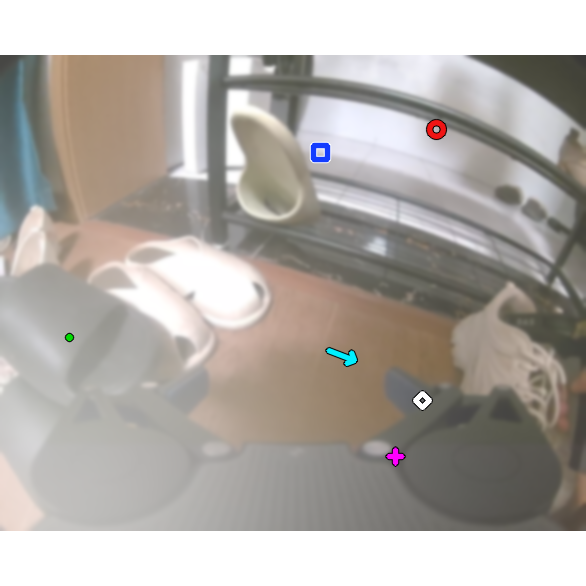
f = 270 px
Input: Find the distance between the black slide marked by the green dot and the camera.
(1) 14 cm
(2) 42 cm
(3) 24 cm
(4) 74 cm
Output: (1)
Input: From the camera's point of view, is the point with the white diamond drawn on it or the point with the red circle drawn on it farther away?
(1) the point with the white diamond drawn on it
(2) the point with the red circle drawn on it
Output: (2)
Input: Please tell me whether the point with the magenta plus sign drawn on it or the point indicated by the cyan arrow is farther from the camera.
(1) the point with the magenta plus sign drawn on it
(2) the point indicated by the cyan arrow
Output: (2)
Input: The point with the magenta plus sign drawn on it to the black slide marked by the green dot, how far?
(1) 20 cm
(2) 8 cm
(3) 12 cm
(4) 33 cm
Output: (1)
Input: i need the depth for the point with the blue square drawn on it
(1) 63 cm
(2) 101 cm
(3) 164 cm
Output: (2)
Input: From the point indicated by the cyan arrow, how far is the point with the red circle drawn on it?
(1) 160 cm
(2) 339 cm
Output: (1)
